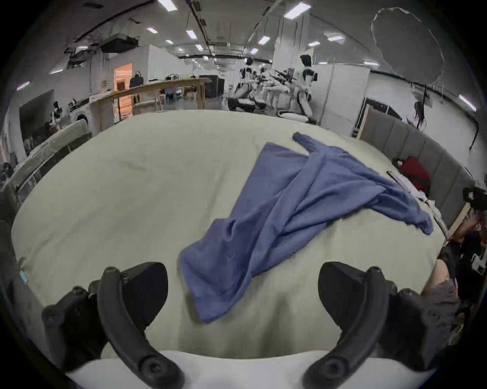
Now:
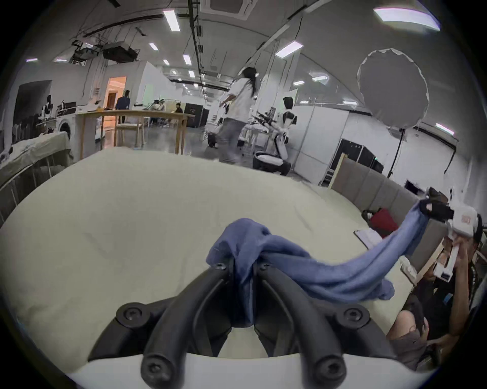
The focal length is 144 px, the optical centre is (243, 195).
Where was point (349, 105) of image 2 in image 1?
[370, 66]
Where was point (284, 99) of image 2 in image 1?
[302, 57]
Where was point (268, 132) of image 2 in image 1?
[290, 92]
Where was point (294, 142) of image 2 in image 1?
[317, 101]
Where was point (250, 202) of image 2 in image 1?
[283, 134]
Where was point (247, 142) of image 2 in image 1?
[269, 106]
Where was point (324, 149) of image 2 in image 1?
[349, 106]
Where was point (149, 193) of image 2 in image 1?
[182, 129]
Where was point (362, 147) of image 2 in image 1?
[388, 107]
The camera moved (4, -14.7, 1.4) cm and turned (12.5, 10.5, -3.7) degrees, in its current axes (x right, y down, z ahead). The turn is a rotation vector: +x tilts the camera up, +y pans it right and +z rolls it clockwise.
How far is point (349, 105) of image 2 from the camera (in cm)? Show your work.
Same point in image 1: (370, 66)
Lens distortion: too large to triangulate
Depth: about 553.3 cm
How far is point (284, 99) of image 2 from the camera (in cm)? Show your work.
Same point in image 1: (302, 57)
Lens distortion: too large to triangulate
Depth: about 218.6 cm
